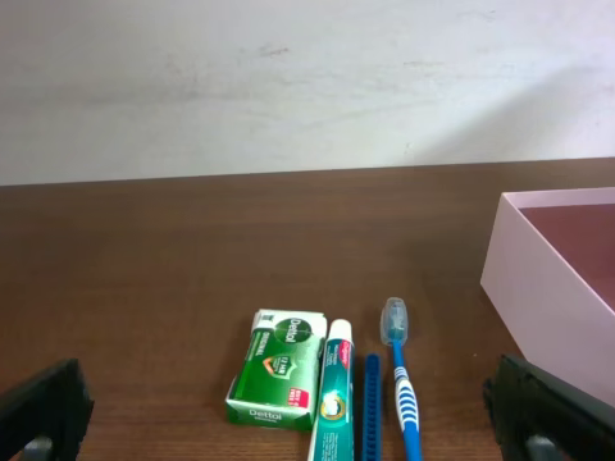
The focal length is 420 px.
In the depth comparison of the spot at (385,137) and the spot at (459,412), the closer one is the spot at (459,412).
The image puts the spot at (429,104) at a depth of 58 centimeters.
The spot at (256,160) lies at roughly 63 centimeters from the camera.
